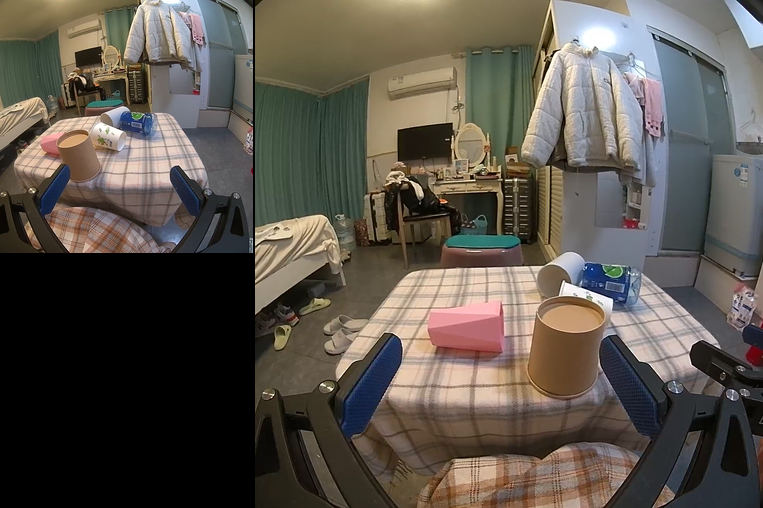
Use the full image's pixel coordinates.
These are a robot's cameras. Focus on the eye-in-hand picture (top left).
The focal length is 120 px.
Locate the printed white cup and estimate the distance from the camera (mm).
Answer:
(108,136), 301 mm

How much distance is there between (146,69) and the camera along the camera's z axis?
229.0 cm

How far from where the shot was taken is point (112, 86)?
8.704 ft

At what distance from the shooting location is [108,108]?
2.927ft

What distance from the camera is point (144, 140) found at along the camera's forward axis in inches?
14.14

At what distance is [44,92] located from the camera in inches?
124.10

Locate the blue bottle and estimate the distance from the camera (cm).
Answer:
(138, 123), 35.8 cm

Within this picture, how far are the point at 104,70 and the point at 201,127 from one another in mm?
2282

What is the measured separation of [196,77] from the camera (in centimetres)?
120.3

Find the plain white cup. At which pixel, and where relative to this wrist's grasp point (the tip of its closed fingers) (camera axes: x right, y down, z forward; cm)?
(113, 116), offset (-3.7, -7.3, 27.0)

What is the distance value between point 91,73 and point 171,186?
3002mm

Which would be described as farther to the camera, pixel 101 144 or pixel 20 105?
pixel 20 105

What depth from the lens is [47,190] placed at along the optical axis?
0.199 feet

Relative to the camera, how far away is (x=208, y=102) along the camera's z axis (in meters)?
1.29

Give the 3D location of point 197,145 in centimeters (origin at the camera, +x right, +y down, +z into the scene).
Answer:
(75.5, 19.0, 111.0)

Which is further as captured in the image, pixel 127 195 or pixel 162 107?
pixel 162 107

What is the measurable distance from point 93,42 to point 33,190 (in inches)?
127.65

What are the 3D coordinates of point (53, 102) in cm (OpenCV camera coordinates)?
(-181.7, -62.9, 256.6)

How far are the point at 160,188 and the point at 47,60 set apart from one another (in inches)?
160.77

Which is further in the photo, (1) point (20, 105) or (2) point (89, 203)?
(1) point (20, 105)
